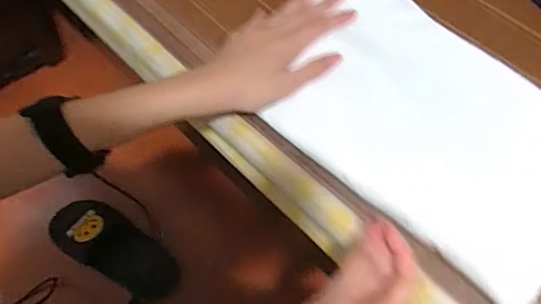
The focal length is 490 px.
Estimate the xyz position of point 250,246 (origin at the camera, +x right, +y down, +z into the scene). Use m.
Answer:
(-0.037, 0.178, 0.939)

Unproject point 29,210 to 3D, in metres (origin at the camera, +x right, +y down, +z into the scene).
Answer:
(-0.418, 0.102, 0.902)

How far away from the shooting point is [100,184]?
2.955 ft

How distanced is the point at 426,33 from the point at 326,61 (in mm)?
88

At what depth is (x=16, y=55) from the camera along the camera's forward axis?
2.983ft

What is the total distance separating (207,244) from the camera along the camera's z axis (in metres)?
0.94

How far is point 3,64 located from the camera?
90.6cm

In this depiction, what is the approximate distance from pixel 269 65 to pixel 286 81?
0.02 metres

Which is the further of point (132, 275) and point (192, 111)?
point (132, 275)

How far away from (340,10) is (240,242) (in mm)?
596

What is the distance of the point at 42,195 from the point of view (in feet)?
2.92

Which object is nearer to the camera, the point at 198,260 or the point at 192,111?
the point at 192,111

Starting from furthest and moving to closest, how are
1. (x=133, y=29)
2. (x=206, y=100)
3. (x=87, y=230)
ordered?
(x=87, y=230), (x=133, y=29), (x=206, y=100)

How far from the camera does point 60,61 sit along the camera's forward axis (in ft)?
3.08

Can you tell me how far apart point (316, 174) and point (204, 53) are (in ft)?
0.53

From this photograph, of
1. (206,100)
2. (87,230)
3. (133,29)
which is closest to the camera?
(206,100)

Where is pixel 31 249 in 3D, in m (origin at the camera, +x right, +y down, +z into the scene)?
(-0.417, 0.171, 0.909)

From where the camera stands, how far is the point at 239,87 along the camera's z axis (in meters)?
0.39

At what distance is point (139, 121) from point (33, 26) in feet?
2.04

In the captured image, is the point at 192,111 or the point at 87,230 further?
the point at 87,230

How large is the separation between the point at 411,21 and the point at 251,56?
0.461 feet

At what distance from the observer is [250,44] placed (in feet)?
1.35

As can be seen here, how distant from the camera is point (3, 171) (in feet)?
1.26
